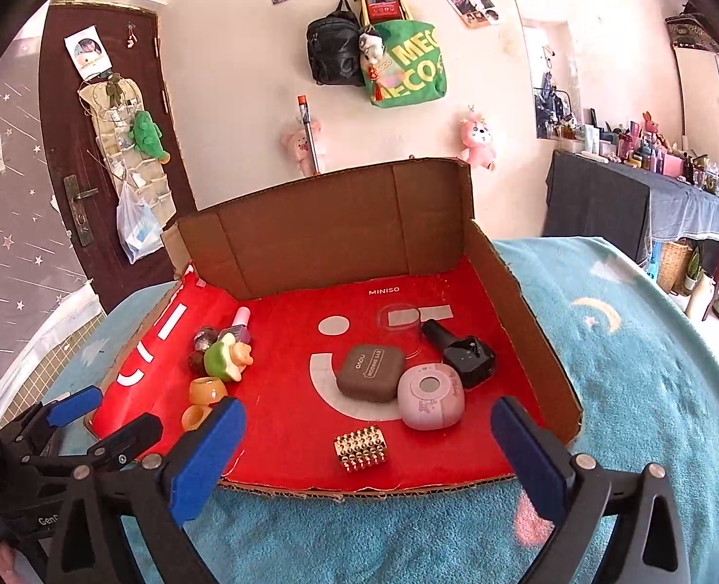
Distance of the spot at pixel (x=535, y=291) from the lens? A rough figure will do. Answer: 295 millimeters
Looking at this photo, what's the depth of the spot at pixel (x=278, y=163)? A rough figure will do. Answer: 1269 millimeters
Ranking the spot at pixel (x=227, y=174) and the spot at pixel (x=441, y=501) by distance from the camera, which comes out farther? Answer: The spot at pixel (x=227, y=174)
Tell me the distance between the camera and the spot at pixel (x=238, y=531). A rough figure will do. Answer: 138 millimeters
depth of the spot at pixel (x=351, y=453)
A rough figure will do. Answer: 158 millimeters
